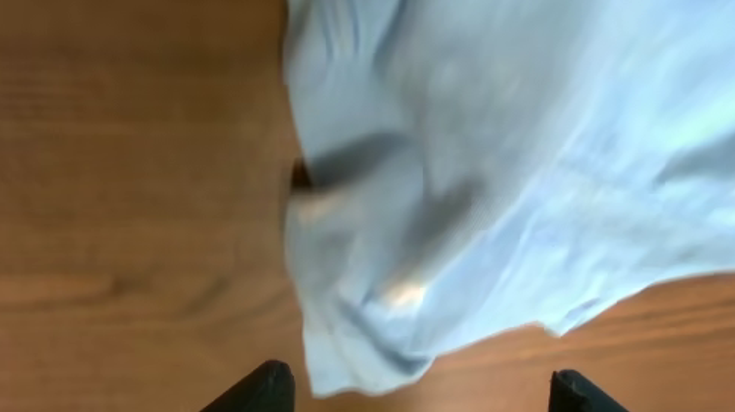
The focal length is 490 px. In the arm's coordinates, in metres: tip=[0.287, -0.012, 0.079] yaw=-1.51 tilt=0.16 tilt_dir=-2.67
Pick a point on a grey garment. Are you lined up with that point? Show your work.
Grey garment: pixel (602, 112)
Spot straight below the gripper: (406, 164)
Offset right in the picture ≈ 0.065 m
Offset up in the picture ≈ 0.017 m
Picture right, in the arm's axes = (cos(yaw), sin(yaw)) = (cos(-1.51), sin(-1.51)) = (0.061, -0.998)
Picture up, in the arm's axes = (-sin(yaw), cos(yaw)) = (0.998, 0.061)
Move = offset right * picture right + offset up * picture up = 0.065 * (0.061, -0.998) + 0.017 * (0.998, 0.061) = (0.021, -0.064) m
Target = tip + move = (0.287, -0.012) + (0.021, -0.064) = (0.308, -0.076) m
Length of the move = sqrt(0.021^2 + (-0.064)^2) = 0.067 m
Lined up (within 0.02 m)? 0.067 >= 0.02, so no
